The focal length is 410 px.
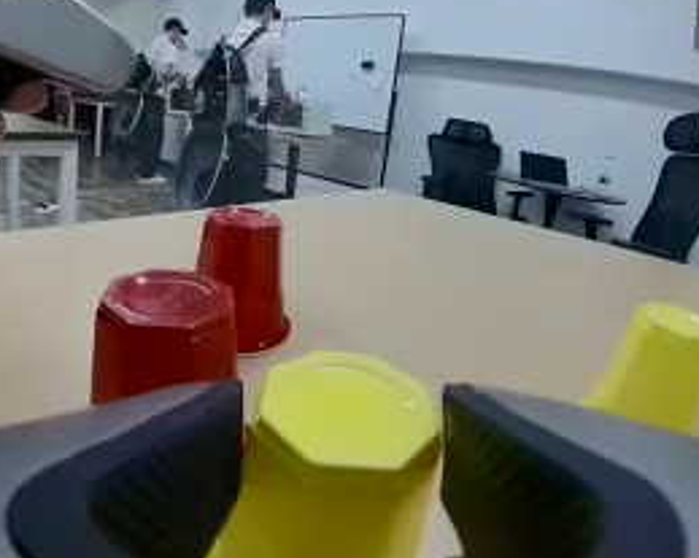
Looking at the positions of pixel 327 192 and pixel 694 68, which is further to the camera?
pixel 327 192

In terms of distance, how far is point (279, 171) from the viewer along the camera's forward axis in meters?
3.58

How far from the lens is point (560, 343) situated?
1.055 ft

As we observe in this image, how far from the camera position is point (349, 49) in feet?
8.97

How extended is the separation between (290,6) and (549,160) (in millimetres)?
2696

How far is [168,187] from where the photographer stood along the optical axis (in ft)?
11.86

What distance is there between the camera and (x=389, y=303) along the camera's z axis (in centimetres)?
35.8

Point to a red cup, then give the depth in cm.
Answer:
(163, 335), 12.2 cm

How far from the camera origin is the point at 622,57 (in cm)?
193.0

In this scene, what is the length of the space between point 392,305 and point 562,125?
2.58 metres

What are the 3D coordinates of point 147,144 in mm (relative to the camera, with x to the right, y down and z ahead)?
(-2048, -1290, 3646)

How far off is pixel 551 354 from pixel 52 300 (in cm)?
36.9

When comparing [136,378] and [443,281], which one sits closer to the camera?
[136,378]

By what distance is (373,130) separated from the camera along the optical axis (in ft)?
9.22

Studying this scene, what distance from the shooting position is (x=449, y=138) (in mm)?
2545

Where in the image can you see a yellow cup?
(330, 513)

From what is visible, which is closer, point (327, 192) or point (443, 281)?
point (443, 281)

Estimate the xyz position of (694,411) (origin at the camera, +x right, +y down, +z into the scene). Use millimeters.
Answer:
(171, 75, 171)

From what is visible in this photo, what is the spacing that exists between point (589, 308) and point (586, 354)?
4.40 inches
